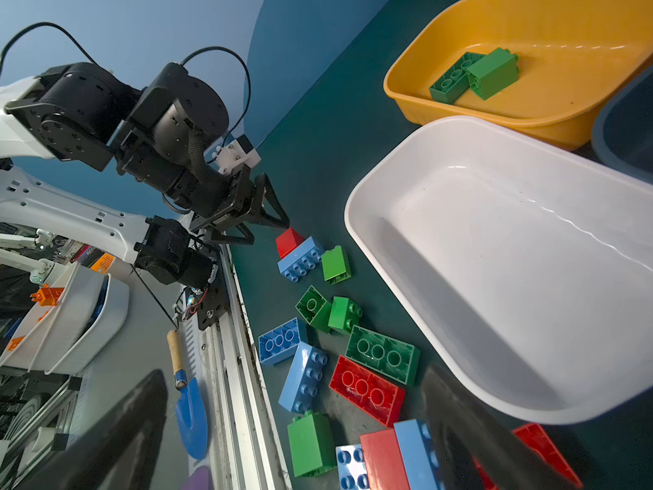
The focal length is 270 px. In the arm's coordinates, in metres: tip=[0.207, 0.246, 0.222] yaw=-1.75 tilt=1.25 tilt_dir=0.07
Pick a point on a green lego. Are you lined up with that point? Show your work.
Green lego: pixel (312, 446)
Where the gripper would land if lowered straight down: (435, 431)
Gap right in the picture ≈ -0.103 m
Gap up in the picture ≈ -0.007 m
Picture right, in the arm's axes = (cos(yaw), sin(yaw)) = (cos(-1.75), sin(-1.75)) = (-0.178, -0.984)
Picture up, in the arm's axes = (-sin(yaw), cos(yaw)) = (0.984, -0.178)
Move = gap right · picture right + gap up · picture up = -0.103 · (-0.178, -0.984) + (-0.007) · (0.984, -0.178) = (0.011, 0.103) m
New position = tip + move = (0.207, 0.246) + (0.011, 0.103) = (0.218, 0.349) m
Length of the move = √(0.011² + 0.103²) = 0.104 m
Lined up (within 0.02 m)? 0.104 ≥ 0.02, so no
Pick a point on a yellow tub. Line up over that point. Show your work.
Yellow tub: pixel (584, 45)
Where the gripper would land if lowered straight down: (435, 431)
Gap right in the picture ≈ 0.261 m
Gap up in the picture ≈ 0.304 m
Picture right, in the arm's axes = (cos(yaw), sin(yaw)) = (cos(-1.75), sin(-1.75)) = (-0.178, -0.984)
Picture up, in the arm's axes = (-sin(yaw), cos(yaw)) = (0.984, -0.178)
Move = gap right · picture right + gap up · picture up = 0.261 · (-0.178, -0.984) + 0.304 · (0.984, -0.178) = (0.253, -0.311) m
New position = tip + move = (0.207, 0.246) + (0.253, -0.311) = (0.460, -0.065) m
Length of the move = √(0.253² + (-0.311)²) = 0.401 m
Lined up before moving (within 0.02 m)? 0.401 ≥ 0.02, so no
